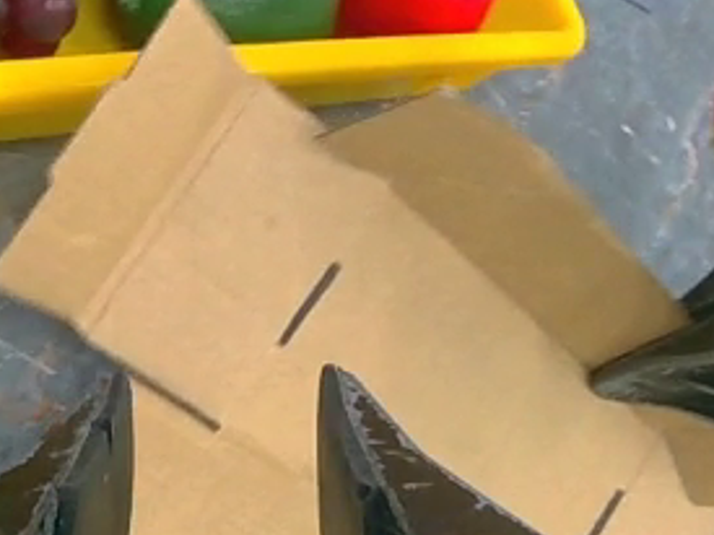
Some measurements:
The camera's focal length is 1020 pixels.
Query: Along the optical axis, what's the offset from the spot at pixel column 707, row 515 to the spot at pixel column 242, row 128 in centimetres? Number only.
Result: -15.3
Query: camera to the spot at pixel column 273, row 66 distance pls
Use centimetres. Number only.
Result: 33.2
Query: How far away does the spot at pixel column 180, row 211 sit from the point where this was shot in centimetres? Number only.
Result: 27.6
